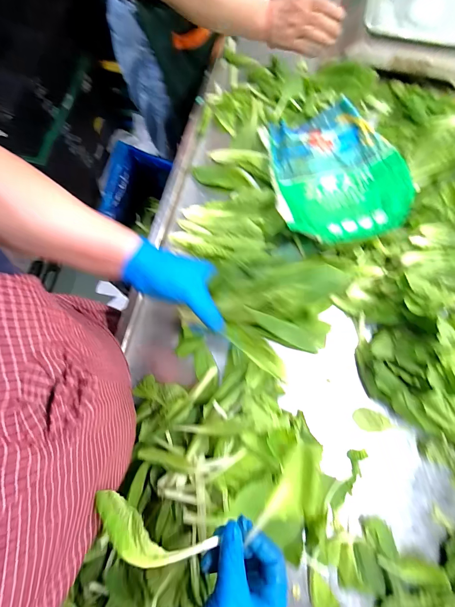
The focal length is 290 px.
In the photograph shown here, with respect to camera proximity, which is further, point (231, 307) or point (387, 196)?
point (387, 196)

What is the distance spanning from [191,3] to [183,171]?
300 mm

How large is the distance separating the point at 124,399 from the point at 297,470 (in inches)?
8.87

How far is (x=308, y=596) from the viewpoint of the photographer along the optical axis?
421mm

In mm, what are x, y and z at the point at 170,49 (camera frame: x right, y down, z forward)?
(-135, -599, 673)

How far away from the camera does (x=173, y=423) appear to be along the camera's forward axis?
431 mm

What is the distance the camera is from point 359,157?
0.560m

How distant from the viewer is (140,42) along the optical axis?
2.164ft

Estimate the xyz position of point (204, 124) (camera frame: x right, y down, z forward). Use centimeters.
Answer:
(-5.0, -38.4, 61.4)

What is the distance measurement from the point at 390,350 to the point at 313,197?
30.6cm

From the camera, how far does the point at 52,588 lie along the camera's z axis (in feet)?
0.712

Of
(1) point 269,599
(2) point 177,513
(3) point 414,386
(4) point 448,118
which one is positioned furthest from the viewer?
(4) point 448,118

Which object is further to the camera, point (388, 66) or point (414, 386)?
point (388, 66)

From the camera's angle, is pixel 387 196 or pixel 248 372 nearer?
pixel 248 372

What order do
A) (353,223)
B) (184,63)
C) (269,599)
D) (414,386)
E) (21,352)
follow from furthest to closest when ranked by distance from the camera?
1. (184,63)
2. (353,223)
3. (414,386)
4. (269,599)
5. (21,352)

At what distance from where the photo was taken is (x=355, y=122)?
0.558 metres

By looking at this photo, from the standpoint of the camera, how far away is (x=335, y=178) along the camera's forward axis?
551 mm

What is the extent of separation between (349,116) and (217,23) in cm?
33.4

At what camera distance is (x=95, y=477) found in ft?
0.912

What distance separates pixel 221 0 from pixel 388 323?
0.682 m

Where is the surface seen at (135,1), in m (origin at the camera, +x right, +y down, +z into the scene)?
(-0.192, -0.629, 0.596)

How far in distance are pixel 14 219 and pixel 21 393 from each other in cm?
18.8

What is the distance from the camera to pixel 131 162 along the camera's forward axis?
0.868 m
